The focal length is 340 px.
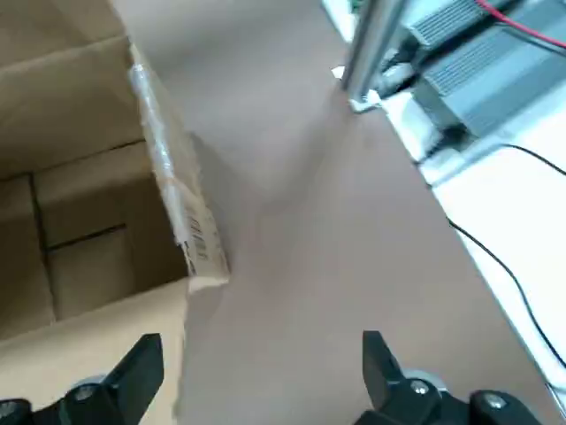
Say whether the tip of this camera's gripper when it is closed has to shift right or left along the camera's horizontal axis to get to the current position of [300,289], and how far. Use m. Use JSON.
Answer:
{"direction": "right", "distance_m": 0.030}

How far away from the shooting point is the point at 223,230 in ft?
1.535

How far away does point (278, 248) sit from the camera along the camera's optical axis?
1.526ft

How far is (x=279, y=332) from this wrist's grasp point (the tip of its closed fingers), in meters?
0.303

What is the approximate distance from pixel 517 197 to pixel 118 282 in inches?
22.26

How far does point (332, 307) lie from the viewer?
452 millimetres

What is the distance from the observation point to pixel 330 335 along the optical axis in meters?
0.444

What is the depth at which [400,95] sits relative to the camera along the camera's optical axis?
51.6cm

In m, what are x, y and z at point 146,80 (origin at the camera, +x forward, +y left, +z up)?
(0.300, 0.121, 0.118)

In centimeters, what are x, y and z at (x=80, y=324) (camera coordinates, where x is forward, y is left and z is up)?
(28.6, 17.2, -9.3)

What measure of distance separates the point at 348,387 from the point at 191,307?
0.225 meters

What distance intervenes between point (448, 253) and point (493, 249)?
0.068 metres

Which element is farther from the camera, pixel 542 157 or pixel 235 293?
pixel 542 157

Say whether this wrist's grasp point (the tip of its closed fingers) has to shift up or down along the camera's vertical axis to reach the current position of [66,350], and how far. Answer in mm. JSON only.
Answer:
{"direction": "down", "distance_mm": 68}

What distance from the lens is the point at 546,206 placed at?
48.8 centimetres

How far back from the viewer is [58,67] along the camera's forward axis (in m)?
0.314

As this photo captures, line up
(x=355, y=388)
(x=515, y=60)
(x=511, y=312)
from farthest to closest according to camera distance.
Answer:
1. (x=515, y=60)
2. (x=511, y=312)
3. (x=355, y=388)

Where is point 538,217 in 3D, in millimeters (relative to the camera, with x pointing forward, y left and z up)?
(485, -363, -5)

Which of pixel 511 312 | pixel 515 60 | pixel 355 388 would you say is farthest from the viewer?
pixel 515 60

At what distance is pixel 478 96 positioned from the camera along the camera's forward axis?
0.482 m

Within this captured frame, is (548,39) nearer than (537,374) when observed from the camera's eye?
No

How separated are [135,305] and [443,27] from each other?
21.38 inches

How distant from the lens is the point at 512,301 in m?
0.463

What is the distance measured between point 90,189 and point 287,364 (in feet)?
1.155

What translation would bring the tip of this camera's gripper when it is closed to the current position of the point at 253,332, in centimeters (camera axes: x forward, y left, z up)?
(28.6, 3.1, -9.8)

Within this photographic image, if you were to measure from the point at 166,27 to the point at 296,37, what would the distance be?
0.669ft

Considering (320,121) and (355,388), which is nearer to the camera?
(355,388)
